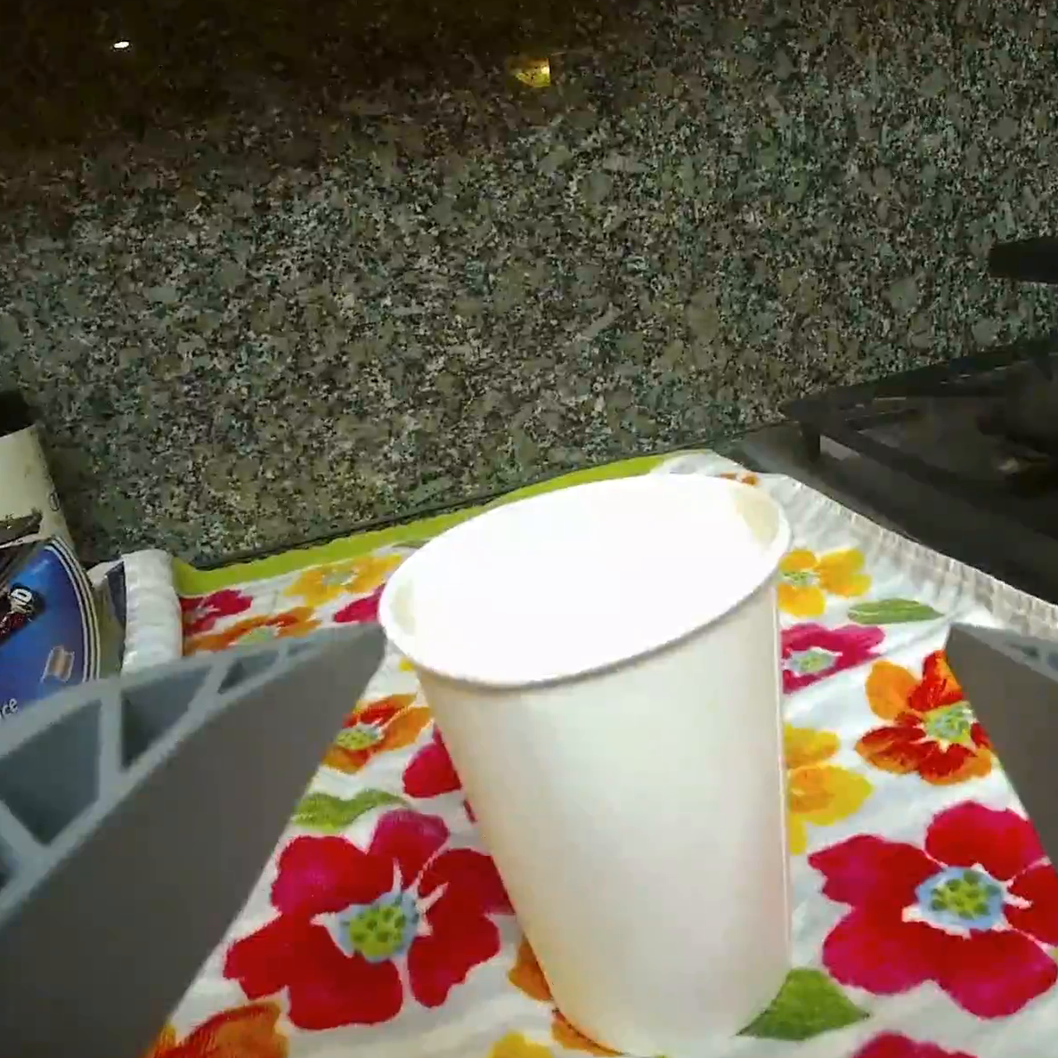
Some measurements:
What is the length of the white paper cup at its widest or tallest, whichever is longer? Around 123 mm.
